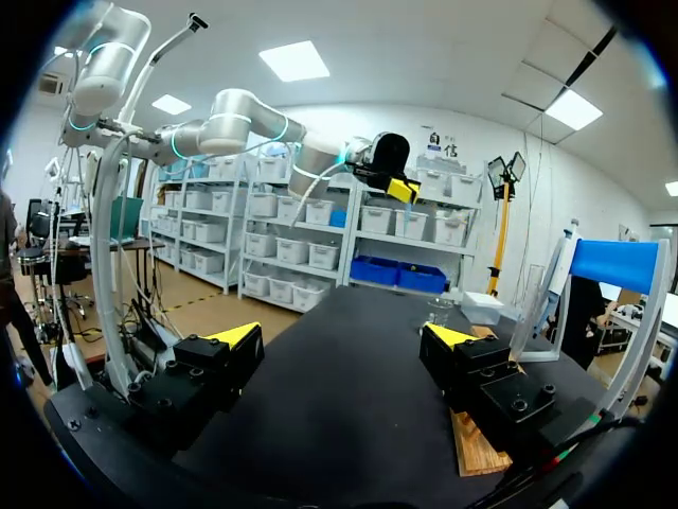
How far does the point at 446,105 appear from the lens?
6.834 feet

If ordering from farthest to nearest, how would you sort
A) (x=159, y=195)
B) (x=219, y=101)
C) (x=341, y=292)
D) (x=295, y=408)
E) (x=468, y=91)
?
1. (x=159, y=195)
2. (x=468, y=91)
3. (x=341, y=292)
4. (x=219, y=101)
5. (x=295, y=408)

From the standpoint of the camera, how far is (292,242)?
214.2 cm

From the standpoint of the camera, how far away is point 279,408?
0.20 meters

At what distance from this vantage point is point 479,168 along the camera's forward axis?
212.3 centimetres

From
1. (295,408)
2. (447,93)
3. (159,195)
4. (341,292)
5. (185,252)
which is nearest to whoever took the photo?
(295,408)

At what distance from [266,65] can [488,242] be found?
3.21 m

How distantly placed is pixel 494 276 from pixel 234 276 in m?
2.82

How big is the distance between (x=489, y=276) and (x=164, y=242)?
15.260 ft

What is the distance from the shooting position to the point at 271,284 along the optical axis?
7.180ft

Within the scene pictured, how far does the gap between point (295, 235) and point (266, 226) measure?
438mm

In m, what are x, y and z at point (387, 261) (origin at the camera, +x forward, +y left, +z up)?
(2.367, -0.468, -0.145)

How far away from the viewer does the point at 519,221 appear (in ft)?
6.42

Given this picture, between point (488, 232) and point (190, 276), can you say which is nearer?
point (488, 232)

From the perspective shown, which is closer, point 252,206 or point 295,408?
point 295,408

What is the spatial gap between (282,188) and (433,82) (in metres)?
2.18

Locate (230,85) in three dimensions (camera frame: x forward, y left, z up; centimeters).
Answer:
(213.3, 152.4, 218.8)

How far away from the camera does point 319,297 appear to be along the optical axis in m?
2.09

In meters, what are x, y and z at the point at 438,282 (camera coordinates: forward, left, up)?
(1.764, -0.801, -0.294)

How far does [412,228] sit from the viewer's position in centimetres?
187.5

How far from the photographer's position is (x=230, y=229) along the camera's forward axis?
2322 millimetres

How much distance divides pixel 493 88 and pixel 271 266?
126.12 inches

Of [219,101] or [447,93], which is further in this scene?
[447,93]
